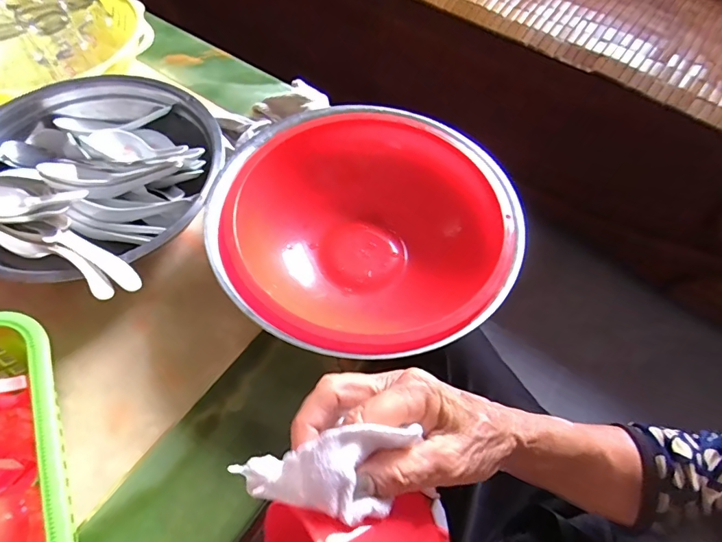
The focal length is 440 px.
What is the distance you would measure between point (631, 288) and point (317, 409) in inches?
38.83

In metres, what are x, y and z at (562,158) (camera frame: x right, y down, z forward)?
(0.411, -0.230, 0.920)

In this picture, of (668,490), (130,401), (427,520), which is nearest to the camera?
(427,520)

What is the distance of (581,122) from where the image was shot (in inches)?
32.97

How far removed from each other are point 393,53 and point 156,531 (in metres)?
0.93

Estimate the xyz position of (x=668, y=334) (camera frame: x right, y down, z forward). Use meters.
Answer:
(0.664, 0.137, 0.981)

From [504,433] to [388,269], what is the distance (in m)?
0.22

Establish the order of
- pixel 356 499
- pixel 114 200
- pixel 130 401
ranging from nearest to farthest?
1. pixel 356 499
2. pixel 130 401
3. pixel 114 200

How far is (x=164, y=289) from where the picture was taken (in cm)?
42.2

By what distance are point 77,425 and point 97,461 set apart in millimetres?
36

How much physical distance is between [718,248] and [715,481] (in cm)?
76.9

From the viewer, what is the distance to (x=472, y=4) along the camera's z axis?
2.709 ft

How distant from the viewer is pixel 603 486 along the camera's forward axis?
0.30m

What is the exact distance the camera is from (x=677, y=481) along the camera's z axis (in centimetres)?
29.9

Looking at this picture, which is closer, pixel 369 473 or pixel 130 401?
pixel 369 473

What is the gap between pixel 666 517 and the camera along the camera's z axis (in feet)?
1.00

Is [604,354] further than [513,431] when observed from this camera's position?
Yes

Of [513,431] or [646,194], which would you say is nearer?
[513,431]

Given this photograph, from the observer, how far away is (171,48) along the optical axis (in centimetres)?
62.3

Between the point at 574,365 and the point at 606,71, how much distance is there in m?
0.58

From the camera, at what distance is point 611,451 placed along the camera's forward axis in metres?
0.30

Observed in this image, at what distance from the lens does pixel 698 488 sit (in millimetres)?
297

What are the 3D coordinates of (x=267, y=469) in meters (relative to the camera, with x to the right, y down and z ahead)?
(-0.048, 0.101, 0.223)
